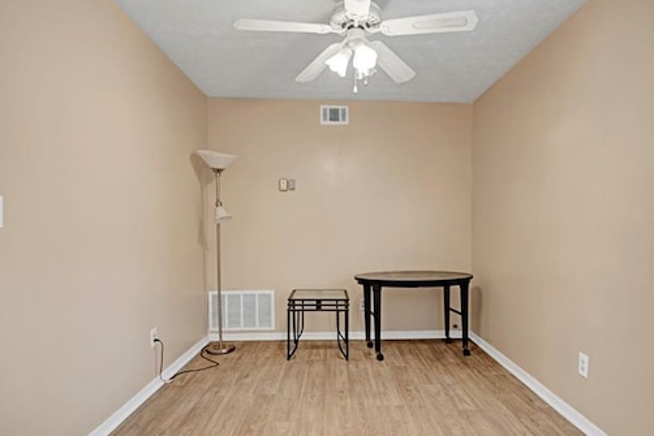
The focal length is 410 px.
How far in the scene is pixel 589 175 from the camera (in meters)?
2.08

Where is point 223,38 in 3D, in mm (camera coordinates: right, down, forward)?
(-653, -1149, 2744)

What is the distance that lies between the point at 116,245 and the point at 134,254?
21cm

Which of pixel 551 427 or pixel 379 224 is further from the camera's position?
pixel 379 224

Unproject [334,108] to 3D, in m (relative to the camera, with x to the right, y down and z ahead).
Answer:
(0.08, -1.04, 3.95)

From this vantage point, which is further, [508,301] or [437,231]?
[437,231]

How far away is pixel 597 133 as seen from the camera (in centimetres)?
203

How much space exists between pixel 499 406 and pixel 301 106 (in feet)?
9.88

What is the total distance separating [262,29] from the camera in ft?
6.53

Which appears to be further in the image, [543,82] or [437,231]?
[437,231]

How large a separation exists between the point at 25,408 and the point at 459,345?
3.10 metres

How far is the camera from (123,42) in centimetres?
246

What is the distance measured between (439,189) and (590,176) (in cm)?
189

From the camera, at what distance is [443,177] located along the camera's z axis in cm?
394

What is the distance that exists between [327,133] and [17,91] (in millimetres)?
2588

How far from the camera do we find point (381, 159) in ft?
12.9

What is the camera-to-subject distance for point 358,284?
12.7 ft

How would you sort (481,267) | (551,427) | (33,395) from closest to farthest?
1. (33,395)
2. (551,427)
3. (481,267)

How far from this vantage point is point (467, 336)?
328 cm

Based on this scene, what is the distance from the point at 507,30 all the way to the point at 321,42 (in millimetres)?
1164

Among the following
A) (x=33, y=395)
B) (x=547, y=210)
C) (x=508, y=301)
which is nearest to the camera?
(x=33, y=395)

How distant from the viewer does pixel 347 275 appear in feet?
12.9

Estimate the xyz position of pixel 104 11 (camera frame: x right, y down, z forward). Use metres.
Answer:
(-1.14, -1.07, 2.27)
